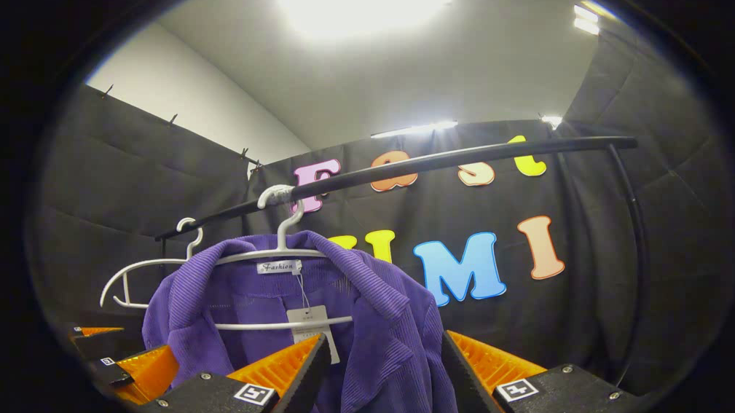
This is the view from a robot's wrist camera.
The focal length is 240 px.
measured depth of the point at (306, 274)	26.5cm.
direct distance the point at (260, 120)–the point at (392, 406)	246.8cm.
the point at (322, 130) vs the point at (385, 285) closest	The point at (385, 285).
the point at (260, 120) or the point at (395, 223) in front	The point at (395, 223).
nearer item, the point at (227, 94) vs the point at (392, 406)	The point at (392, 406).
